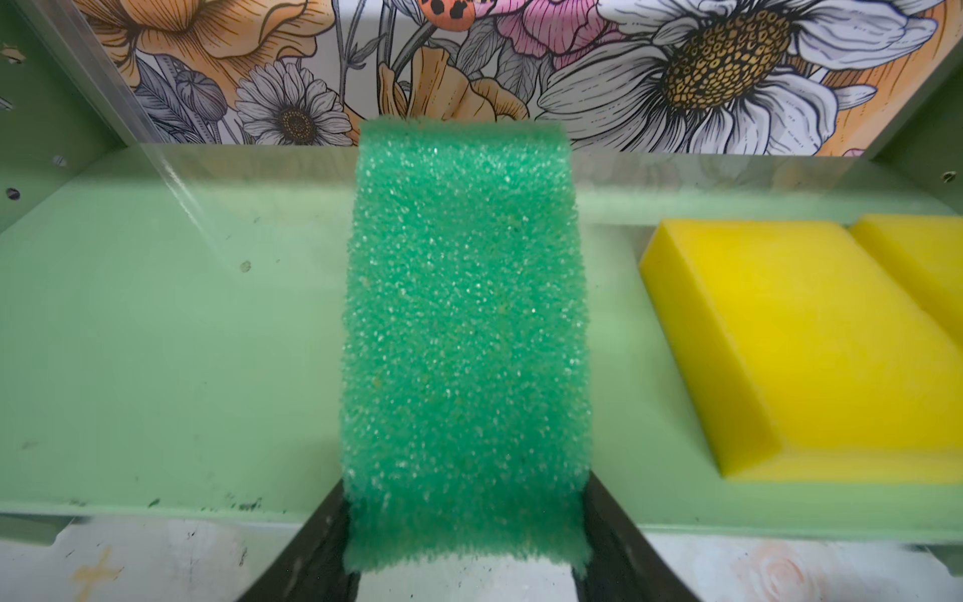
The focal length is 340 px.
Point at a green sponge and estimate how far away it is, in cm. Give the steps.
Position in the image: (466, 410)
Edges: (345, 345), (586, 345)
Apparent size = 586 - 345 = 241 px
Physical size ≈ 6.0 cm
Distance = focal length × physical size / apparent size = 340 × 6.0 / 241 = 8.5 cm
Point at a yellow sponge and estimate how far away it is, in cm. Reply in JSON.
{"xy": [820, 368], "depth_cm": 9.6}
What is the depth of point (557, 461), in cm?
7.8
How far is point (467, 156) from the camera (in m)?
0.099
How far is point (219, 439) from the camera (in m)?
0.110
